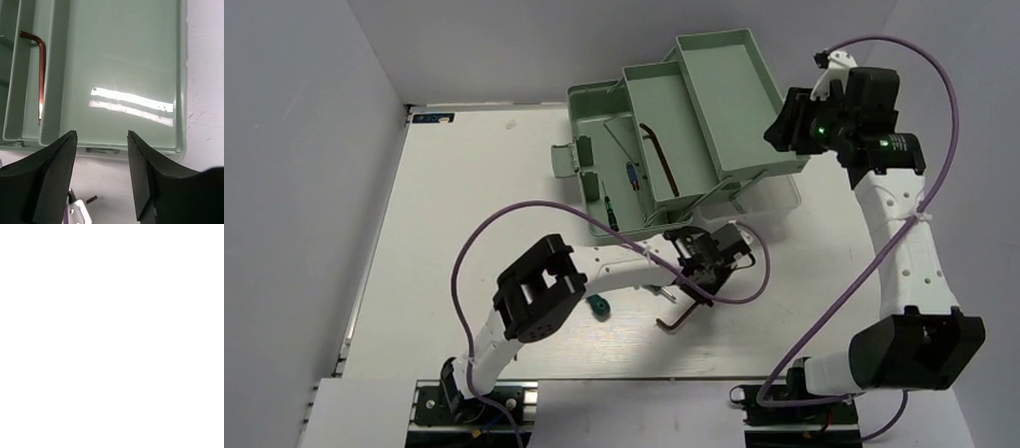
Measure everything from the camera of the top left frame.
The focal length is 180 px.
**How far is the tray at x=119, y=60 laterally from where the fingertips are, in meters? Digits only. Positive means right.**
0.019

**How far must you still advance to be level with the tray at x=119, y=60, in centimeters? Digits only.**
13.8

